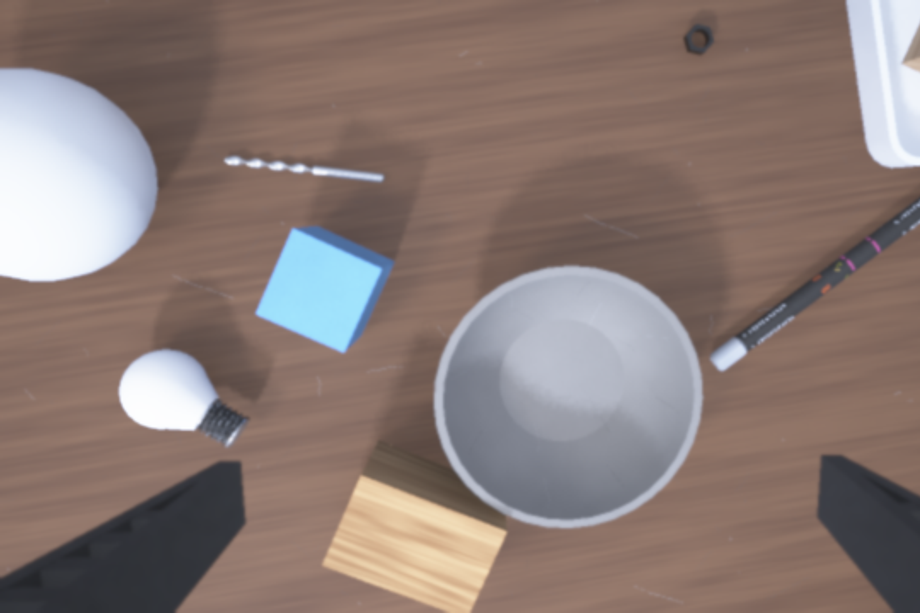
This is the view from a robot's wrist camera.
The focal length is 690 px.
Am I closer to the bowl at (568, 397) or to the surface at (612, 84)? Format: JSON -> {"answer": "bowl"}
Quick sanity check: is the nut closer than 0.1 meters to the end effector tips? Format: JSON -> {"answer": false}
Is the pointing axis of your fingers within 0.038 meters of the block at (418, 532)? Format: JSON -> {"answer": false}
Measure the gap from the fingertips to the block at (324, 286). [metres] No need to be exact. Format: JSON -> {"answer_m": 0.14}
